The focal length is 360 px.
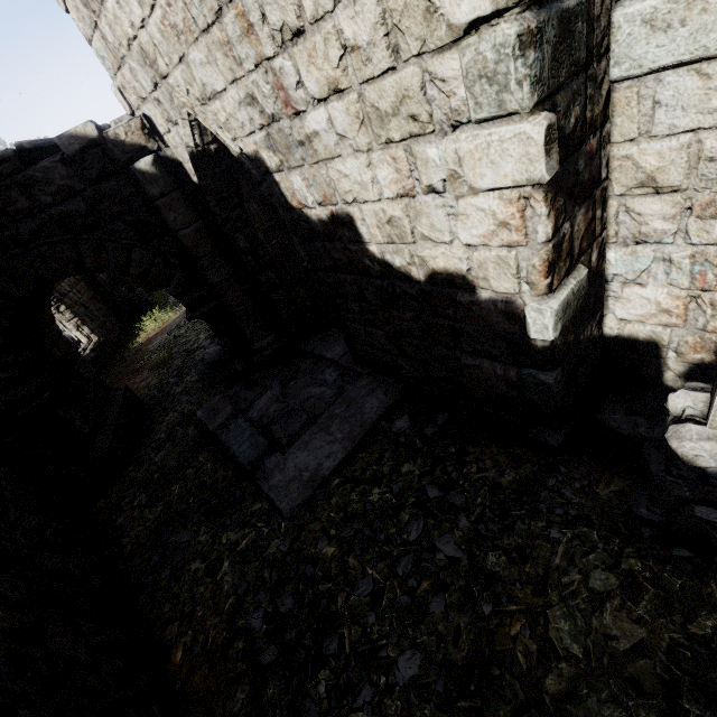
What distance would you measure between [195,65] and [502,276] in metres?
3.75

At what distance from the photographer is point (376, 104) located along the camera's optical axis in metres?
2.56

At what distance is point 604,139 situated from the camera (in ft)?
8.66

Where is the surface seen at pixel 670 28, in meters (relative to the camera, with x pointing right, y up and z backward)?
(1.86, 1.96, -2.13)

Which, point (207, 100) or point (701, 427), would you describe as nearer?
point (701, 427)

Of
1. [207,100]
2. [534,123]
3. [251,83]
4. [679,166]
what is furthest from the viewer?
[207,100]

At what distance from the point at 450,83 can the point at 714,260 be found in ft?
8.02

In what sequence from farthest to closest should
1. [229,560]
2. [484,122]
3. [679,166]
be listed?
[229,560] → [679,166] → [484,122]

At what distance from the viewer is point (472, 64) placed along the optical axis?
1939 mm

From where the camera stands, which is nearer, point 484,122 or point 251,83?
point 484,122

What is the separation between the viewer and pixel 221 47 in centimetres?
324

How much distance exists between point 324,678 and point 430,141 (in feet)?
14.0

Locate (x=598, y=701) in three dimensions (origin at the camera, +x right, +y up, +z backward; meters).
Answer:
(1.53, -2.19, -2.28)

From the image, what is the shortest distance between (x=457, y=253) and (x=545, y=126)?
1103mm

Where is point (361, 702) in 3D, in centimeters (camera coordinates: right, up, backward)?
(2, -263, -273)

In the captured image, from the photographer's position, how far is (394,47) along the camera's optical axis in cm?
222

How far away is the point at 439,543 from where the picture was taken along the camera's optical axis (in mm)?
3400

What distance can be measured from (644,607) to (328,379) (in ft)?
15.1

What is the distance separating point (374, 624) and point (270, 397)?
13.1ft

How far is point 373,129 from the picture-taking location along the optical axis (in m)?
2.72

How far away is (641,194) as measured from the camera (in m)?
2.80

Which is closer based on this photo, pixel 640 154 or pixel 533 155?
pixel 533 155

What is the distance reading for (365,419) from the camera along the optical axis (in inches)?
197
